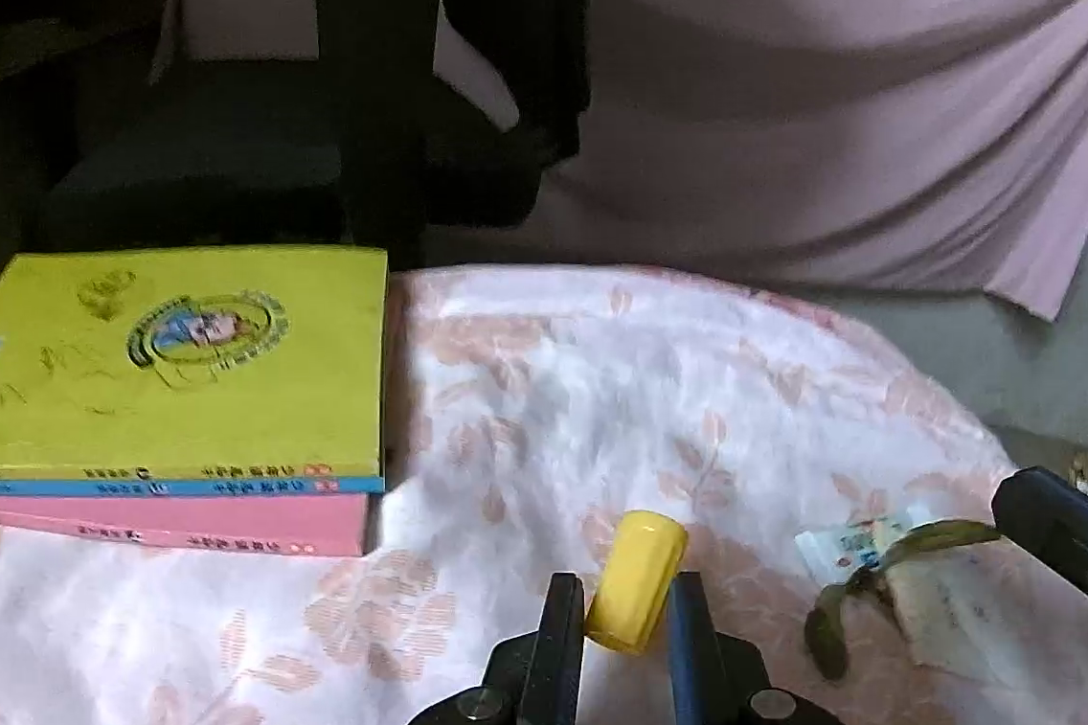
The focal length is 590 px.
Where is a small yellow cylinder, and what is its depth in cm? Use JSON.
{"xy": [636, 596], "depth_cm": 12.0}
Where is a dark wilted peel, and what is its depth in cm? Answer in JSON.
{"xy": [827, 638], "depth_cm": 16.4}
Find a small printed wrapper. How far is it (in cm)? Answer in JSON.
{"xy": [847, 548], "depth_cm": 19.9}
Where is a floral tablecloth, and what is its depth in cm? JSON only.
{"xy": [138, 658], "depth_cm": 9.7}
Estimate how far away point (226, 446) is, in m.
0.13
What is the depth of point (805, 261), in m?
1.06
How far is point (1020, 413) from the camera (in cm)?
154.9
